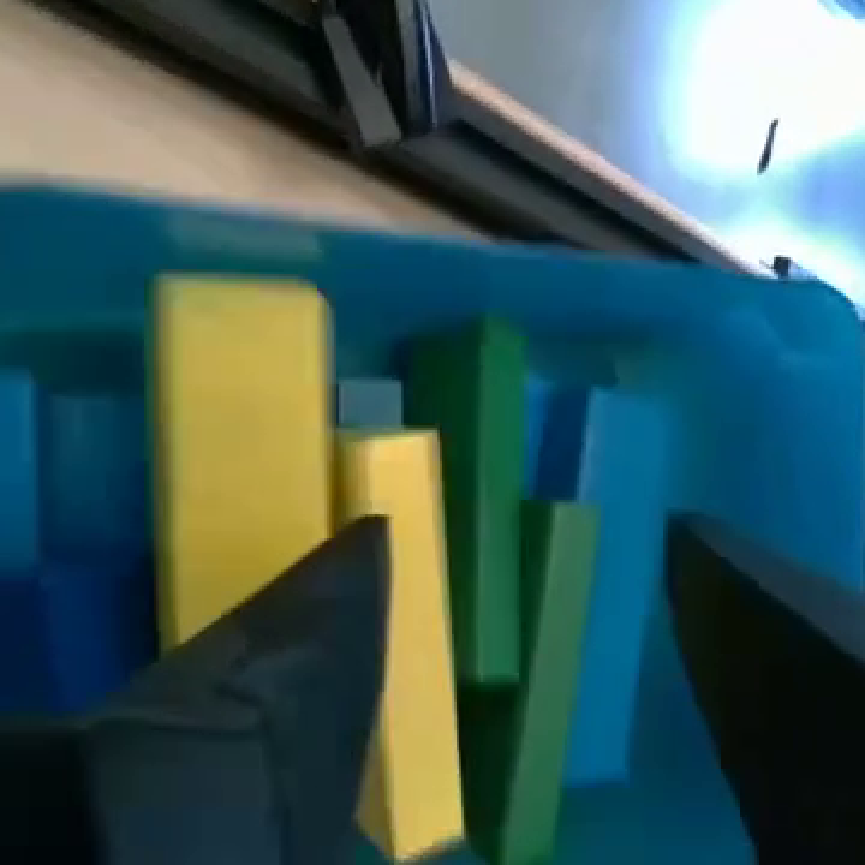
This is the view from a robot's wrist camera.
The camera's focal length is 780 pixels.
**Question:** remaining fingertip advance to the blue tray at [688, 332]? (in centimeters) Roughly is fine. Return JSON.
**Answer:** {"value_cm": 10}

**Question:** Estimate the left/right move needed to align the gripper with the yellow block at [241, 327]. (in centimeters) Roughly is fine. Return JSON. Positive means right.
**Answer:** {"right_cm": -4}

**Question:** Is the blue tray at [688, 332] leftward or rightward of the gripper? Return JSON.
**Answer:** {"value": "right"}

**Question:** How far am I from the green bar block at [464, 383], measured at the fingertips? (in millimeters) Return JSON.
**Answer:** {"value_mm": 55}

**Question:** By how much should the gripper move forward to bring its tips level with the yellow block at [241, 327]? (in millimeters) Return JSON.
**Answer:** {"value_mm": 16}

